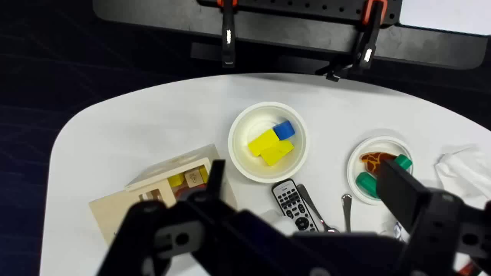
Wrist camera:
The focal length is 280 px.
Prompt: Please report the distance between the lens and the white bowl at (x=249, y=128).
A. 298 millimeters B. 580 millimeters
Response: B.

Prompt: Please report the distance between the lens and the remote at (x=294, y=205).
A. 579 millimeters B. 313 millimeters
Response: A.

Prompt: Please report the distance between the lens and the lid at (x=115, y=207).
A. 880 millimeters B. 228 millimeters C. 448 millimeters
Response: C.

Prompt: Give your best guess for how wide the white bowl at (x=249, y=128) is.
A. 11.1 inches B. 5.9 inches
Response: B.

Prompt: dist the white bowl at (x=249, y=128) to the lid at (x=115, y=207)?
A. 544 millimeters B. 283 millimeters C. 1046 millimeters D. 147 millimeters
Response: B.

